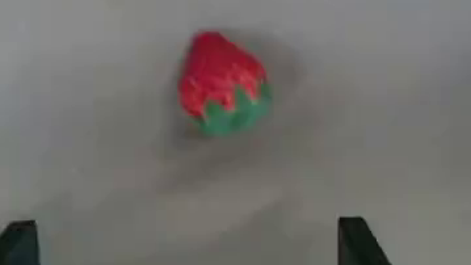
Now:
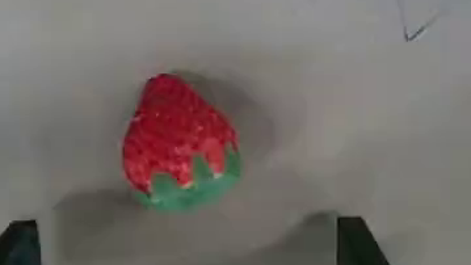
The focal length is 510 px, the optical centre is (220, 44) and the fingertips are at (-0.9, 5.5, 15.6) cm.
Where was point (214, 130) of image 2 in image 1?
[249, 68]
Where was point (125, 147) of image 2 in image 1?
[181, 85]
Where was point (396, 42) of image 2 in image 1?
out of view
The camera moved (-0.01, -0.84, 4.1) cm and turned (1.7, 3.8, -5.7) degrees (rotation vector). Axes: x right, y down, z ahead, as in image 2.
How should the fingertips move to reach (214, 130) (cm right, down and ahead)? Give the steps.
In image 1: (249, 68)
Lens distortion: small
Without the rotation = (249, 68) rotated by (-1.7, -3.8, 5.7) degrees = (212, 84)
Parallax in y = 84 - 130 = -46 px
Pixels from centre = 84 - 44 = 40 px
Depth = (focal length × move down - pixels from centre × move ahead) / parallax = (510 × (-0.84) - 40 × 4.1) / (-46) = (-428.4 - 164) / (-46) = -592.4 / (-46) = 12.9 cm
Right of the camera = (x - centre x) × depth / focal length = (214 - 220) × 12.9 / 510 = -0.2 cm
Down from the camera = (y - centre y) × depth / focal length = (130 - 44) × 12.9 / 510 = 2.2 cm
Offset = (right, down, depth) - fingertips = (-0.2, 2.2, 12.9) - (-0.9, 5.5, 15.6) = (0.7, -3.3, -2.7) cm
Would closing now pinch that exact spot? no
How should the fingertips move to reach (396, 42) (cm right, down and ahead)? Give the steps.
In image 1: out of view, so can't triangulate
Depth by eye ≈ 14.9 cm
Right of the camera = (x - centre x) × depth / focal length = (396 - 220) × 14.9 / 510 = 5.1 cm
Down from the camera = (y - centre y) × depth / focal length = (42 - 44) × 14.9 / 510 = -0.1 cm
Offset = (right, down, depth) - fingertips = (5.1, -0.1, 14.9) - (-0.9, 5.5, 15.6) = (6.0, -5.6, -0.7) cm
Would closing now pinch that exact spot? no
